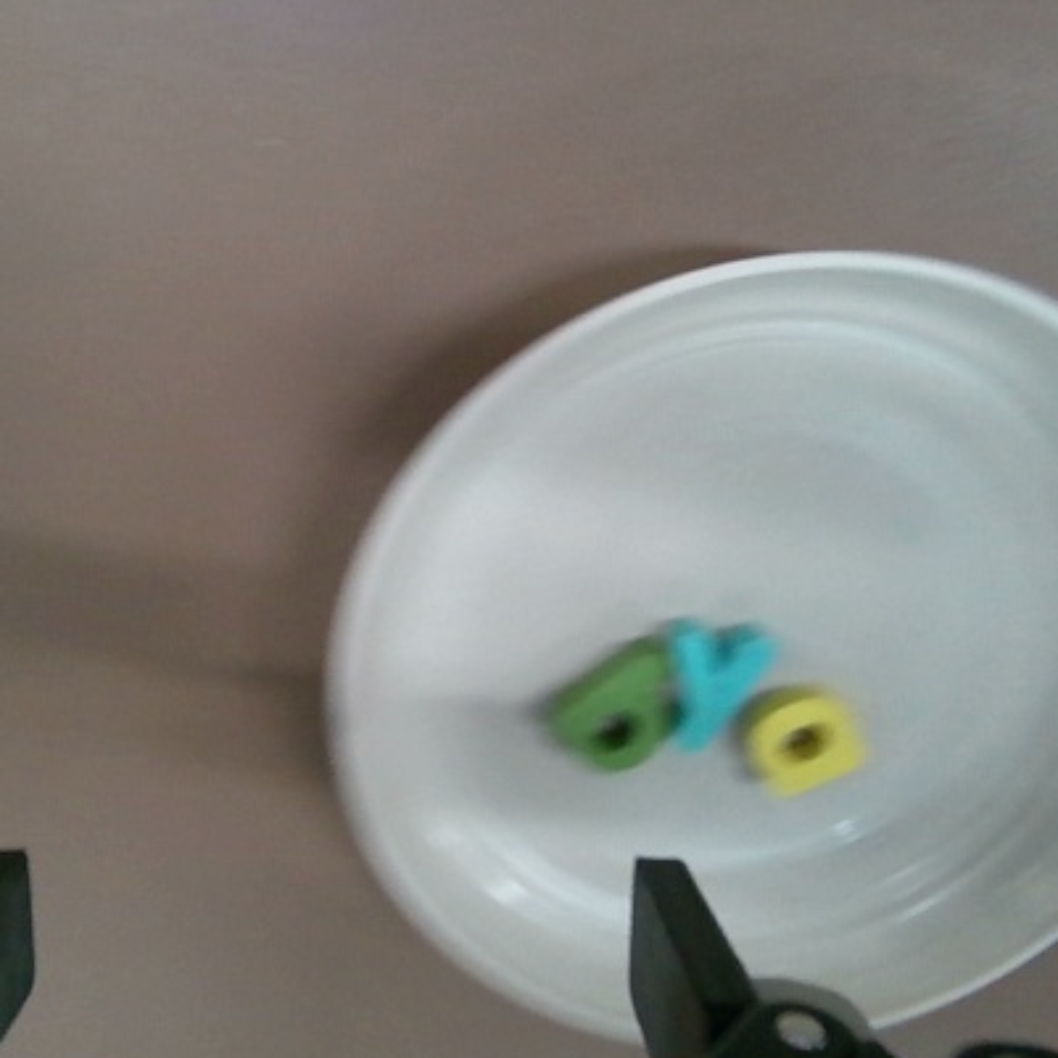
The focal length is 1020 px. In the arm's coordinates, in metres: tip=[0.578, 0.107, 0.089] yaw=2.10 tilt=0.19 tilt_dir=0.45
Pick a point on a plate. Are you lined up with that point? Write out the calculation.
Plate: pixel (885, 457)
Spot straight below the gripper: (360, 683)
Gap right in the image: about 0.119 m
Gap up in the image: about 0.047 m
Image right, in the arm's axes = (cos(yaw), sin(yaw)) = (cos(2.10), sin(2.10)) = (-0.505, 0.863)
Image up, in the arm's axes = (-sin(yaw), cos(yaw)) = (-0.863, -0.505)
Move = gap right * image right + gap up * image up = 0.119 * (-0.505, 0.863) + 0.047 * (-0.863, -0.505) = (-0.101, 0.079) m
New position = tip + move = (0.578, 0.107) + (-0.101, 0.079) = (0.477, 0.186) m
Distance to move = sqrt((-0.101)^2 + 0.079^2) = 0.128 m
Lined up (within 0.02 m)? 0.128 >= 0.02, so no
